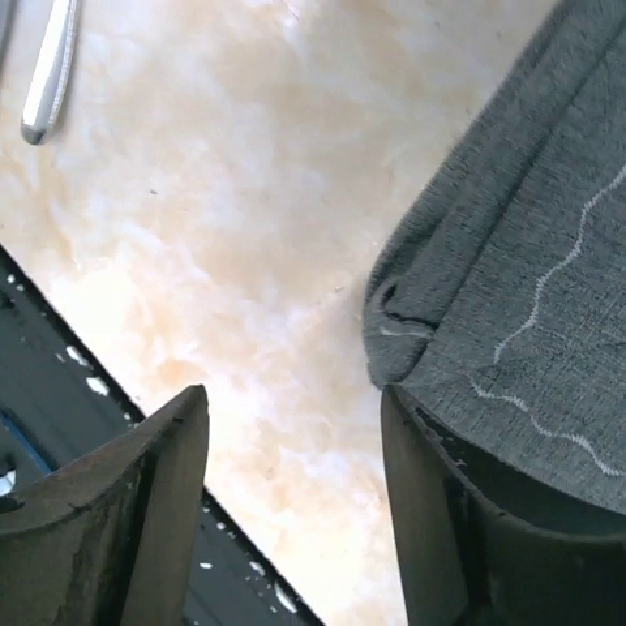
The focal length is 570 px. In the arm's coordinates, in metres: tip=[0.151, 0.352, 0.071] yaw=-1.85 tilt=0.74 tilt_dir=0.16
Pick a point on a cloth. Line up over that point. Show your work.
Cloth: pixel (614, 312)
Going straight down, the gripper lands at: (358, 340)
Offset right in the image ≈ 0.080 m
Offset up in the image ≈ 0.017 m
Image right, in the arm's axes = (cos(yaw), sin(yaw)) = (cos(-1.85), sin(-1.85)) = (-0.276, -0.961)
Image up, in the arm's axes = (-sin(yaw), cos(yaw)) = (0.961, -0.276)
Move = offset right · image right + offset up · image up = 0.080 · (-0.276, -0.961) + 0.017 · (0.961, -0.276) = (-0.006, -0.082) m
Target = tip + move = (0.151, 0.352) + (-0.006, -0.082) = (0.145, 0.270) m
Length of the move = √((-0.006)² + (-0.082)²) = 0.082 m
Lined up to begin with (within 0.02 m)? 0.082 ≥ 0.02, so no
